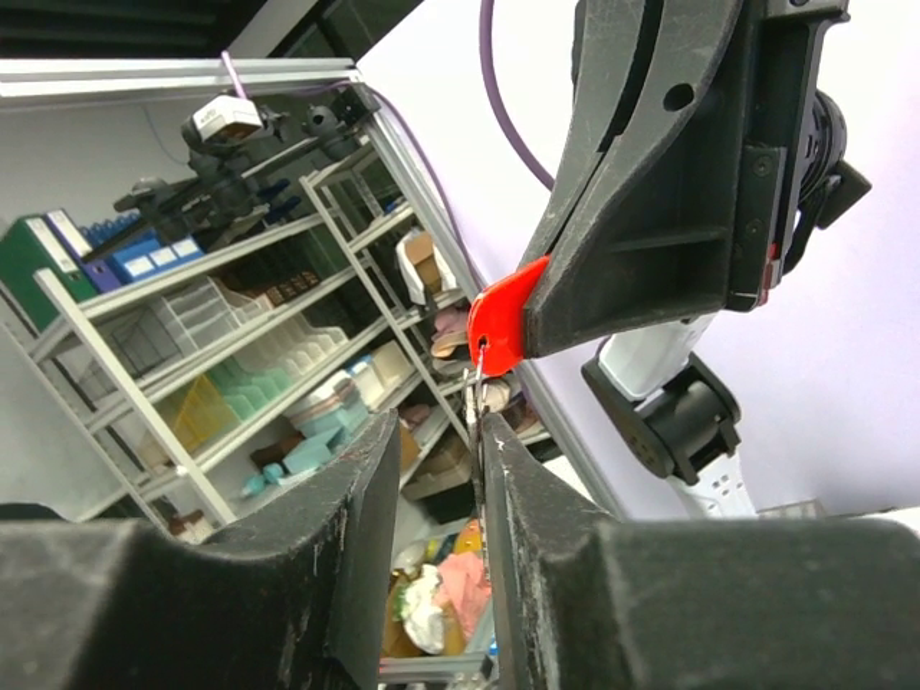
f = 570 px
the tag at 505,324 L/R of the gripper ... right
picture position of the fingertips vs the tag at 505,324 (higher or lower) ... lower
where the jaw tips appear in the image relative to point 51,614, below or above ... above
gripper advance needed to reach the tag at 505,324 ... 1 cm
